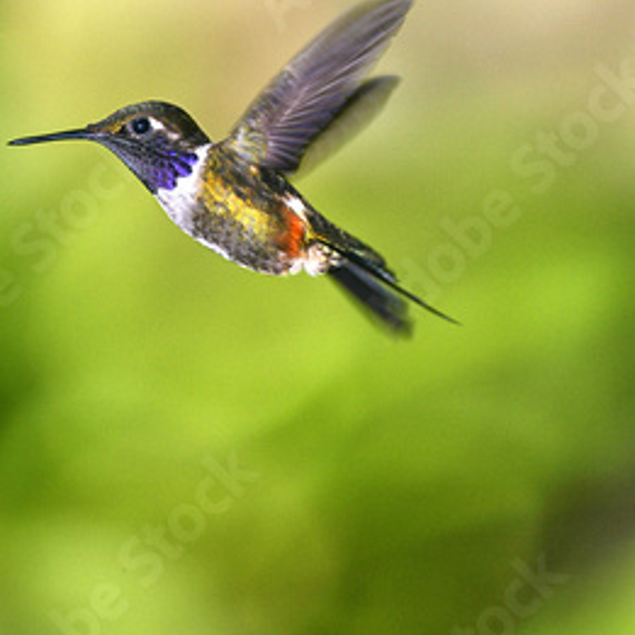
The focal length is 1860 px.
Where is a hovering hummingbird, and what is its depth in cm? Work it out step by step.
Location: (263, 164)
Edge pixels: (10, 144), (380, 105)
Apparent span = √((380 − 10)² + (144 − 105)²) = 372 px
True span ≈ 5.5 cm
Distance = focal length × true span / apparent span = 1860 × 5.5 / 372 = 27.5 cm
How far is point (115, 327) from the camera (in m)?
0.346
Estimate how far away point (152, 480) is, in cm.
34.7
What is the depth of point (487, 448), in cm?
34.9
